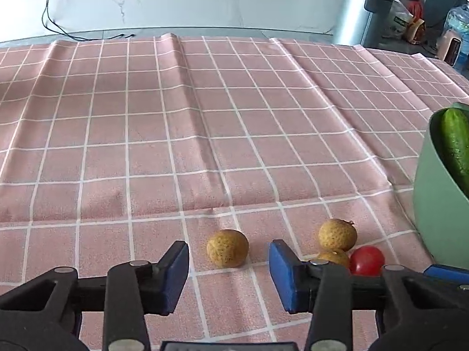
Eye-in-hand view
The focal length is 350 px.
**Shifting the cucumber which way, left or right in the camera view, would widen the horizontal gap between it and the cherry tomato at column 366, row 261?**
Right

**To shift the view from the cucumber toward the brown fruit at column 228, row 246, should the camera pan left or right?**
Left

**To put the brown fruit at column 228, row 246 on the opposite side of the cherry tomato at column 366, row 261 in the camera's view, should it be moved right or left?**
Right

